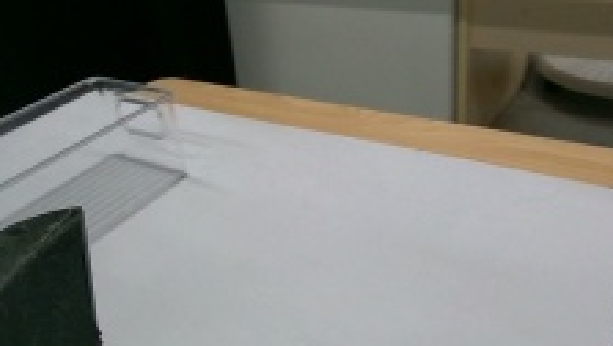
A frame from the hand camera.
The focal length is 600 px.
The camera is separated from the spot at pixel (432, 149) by 53.2 cm.
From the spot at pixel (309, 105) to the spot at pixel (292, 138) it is 11.8 cm.
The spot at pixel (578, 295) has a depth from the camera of 32.6 cm.
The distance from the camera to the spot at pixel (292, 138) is 53.3 cm.
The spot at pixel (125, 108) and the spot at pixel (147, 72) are 125.2 cm apart.
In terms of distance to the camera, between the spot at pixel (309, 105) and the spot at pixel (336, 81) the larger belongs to the spot at pixel (336, 81).
